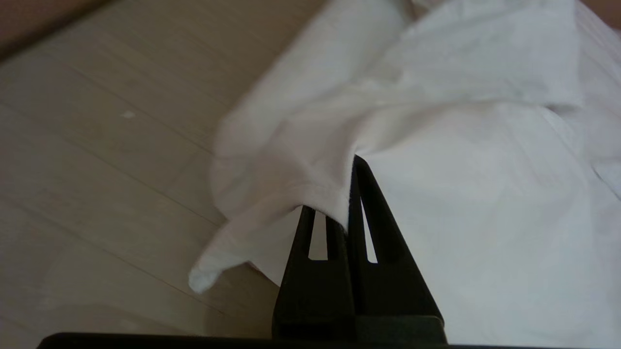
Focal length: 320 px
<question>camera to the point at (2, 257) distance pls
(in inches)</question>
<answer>Roughly 27.2 in from the viewpoint.</answer>
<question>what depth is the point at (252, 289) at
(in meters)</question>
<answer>About 0.872 m from the camera.</answer>
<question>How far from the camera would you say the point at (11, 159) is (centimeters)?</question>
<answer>77.6 cm.</answer>
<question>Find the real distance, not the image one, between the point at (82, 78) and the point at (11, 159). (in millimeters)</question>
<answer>Looks like 306 mm.</answer>
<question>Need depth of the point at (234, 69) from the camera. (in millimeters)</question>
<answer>That's 1209 mm.</answer>
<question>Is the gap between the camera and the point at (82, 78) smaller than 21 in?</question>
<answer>No</answer>
